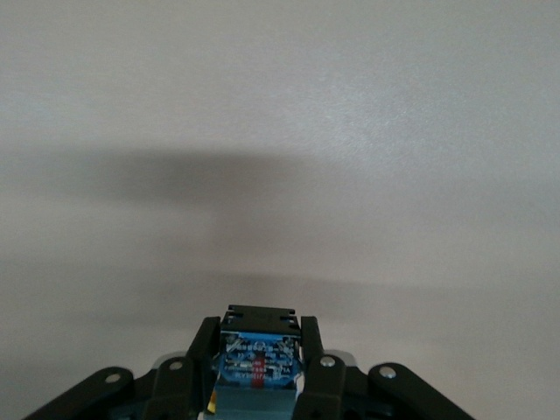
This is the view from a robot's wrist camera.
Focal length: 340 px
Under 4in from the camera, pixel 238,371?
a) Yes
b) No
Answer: b)
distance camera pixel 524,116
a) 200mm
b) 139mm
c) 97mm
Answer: a)
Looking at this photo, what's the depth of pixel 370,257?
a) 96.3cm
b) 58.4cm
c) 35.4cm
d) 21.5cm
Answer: d)
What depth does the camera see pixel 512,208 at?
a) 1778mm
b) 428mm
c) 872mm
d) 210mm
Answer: d)
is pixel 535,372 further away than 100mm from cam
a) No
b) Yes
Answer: b)
